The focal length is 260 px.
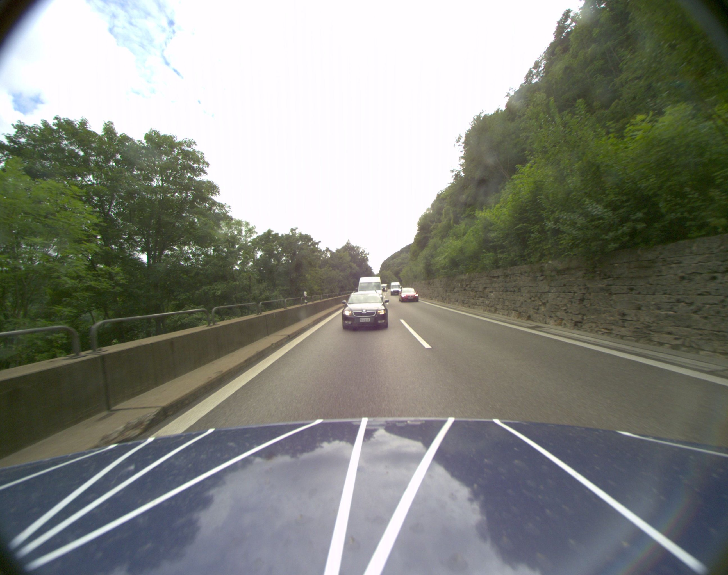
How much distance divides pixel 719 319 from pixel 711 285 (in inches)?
27.7

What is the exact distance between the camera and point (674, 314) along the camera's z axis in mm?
5179

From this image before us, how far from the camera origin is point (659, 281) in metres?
5.60

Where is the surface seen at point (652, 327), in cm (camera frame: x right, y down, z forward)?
(622, 80, 554)

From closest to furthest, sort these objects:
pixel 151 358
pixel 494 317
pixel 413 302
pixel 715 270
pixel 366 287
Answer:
pixel 151 358
pixel 715 270
pixel 494 317
pixel 366 287
pixel 413 302

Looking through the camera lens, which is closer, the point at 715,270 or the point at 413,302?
the point at 715,270

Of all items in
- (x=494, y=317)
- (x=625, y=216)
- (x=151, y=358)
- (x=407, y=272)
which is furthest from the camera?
(x=407, y=272)

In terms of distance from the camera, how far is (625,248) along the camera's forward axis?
22.1 feet

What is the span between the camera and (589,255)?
724 cm

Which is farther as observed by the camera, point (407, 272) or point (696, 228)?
point (407, 272)

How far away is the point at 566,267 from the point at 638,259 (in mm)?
2221

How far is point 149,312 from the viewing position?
18374mm

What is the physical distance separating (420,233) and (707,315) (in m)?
74.9

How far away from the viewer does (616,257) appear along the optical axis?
6712mm

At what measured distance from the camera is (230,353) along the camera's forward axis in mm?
5996

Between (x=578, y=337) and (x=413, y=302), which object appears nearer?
(x=578, y=337)

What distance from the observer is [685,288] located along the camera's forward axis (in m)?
5.11

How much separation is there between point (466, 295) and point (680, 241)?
36.1 ft

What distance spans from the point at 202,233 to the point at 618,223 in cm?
1930

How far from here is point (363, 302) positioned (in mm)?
13588

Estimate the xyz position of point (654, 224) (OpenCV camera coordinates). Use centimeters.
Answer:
(706, -160, 624)

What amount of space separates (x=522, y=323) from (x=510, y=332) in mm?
1778

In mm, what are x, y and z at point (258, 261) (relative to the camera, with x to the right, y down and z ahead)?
(-10832, -2877, 25868)
